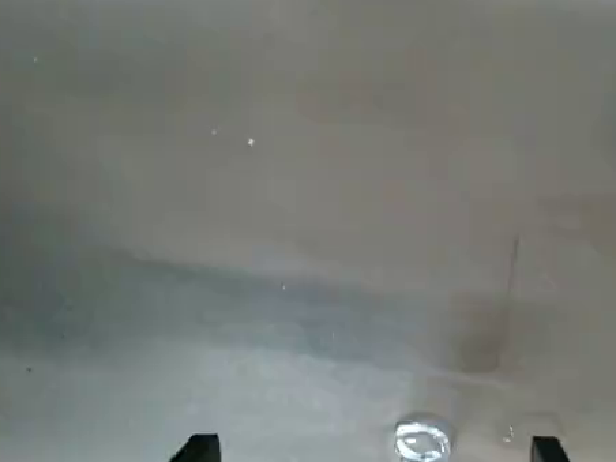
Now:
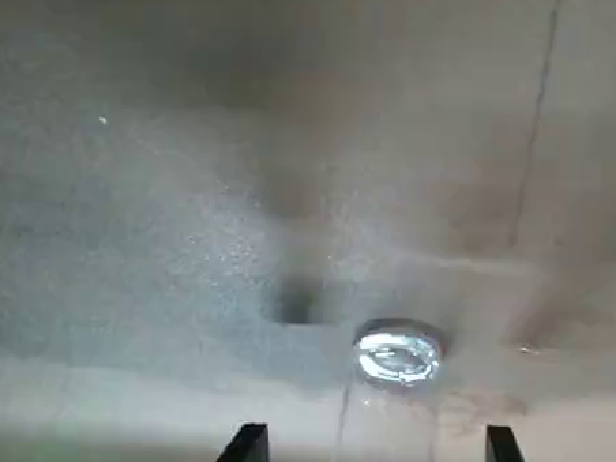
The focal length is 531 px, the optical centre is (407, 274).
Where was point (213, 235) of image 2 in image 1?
[319, 354]
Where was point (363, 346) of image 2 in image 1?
[399, 433]
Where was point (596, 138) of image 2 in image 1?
[538, 310]
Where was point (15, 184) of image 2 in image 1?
[211, 318]
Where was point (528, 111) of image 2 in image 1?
[502, 295]
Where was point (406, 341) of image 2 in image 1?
[429, 429]
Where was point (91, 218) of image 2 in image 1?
[248, 340]
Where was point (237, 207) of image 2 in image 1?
[338, 338]
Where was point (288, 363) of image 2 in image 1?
[344, 448]
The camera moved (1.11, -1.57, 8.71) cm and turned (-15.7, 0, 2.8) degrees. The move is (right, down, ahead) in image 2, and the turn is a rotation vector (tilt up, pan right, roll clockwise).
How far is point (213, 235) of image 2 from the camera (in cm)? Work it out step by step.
Match in image 1: (319, 354)
Lens distortion: small
With the camera's turn undone = (319, 354) rotated by (15.7, 0, -2.8) degrees = (320, 212)
Shift in x = 320 - 213 = 107 px
Pixels from centre = 320 - 407 = -87 px
Depth = (focal length × move right - pixels from centre × move ahead) / shift = (531 × 1.11 - (-87) × 8.71) / 107 = (589.41 - (-757.77)) / 107 = 1347.18 / 107 = 12.6 cm
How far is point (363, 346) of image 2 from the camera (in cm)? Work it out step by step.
Match in image 1: (399, 433)
Lens distortion: small
With the camera's turn undone = (399, 433) rotated by (15.7, 0, -2.8) degrees = (403, 283)
Shift in y = 283 - 346 = -63 px
Pixels from centre = 283 - 274 = 9 px
Depth = (focal length × move down - pixels from centre × move ahead) / shift = (531 × (-1.57) - 9 × 8.71) / (-63) = (-833.67 - 78.39) / (-63) = -912.06 / (-63) = 14.5 cm
